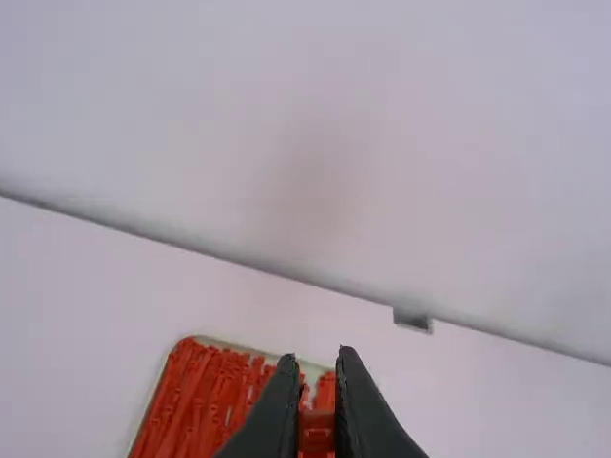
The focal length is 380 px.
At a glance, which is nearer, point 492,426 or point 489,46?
point 489,46

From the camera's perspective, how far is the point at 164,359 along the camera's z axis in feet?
1.449

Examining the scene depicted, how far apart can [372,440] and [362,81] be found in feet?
1.224

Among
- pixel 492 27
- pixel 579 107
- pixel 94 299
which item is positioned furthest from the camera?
pixel 94 299

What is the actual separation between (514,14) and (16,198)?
26.00 inches

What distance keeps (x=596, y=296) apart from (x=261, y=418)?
0.656 m

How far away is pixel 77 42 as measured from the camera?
15.43 inches

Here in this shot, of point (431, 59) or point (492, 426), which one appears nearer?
point (431, 59)

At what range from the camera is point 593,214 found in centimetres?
44.9

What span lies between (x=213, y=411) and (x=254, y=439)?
39.6 centimetres

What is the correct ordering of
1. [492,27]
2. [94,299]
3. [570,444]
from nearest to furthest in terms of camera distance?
[492,27] < [94,299] < [570,444]

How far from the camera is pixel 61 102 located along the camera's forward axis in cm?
44.2

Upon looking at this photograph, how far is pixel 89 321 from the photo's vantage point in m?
0.448

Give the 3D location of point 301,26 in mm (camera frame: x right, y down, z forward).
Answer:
(-4, -188, 353)

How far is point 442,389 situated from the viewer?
515 mm

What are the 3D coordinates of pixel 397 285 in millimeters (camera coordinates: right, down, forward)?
(141, 86, 582)

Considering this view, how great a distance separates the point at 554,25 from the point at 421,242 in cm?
28.0

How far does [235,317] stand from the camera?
50.4cm

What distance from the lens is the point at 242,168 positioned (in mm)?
471

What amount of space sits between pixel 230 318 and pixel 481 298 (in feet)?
1.245

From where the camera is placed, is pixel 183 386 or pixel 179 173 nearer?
pixel 183 386

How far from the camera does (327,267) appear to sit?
0.575 metres

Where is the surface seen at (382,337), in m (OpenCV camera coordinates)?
(0.111, 0.157, 0.545)
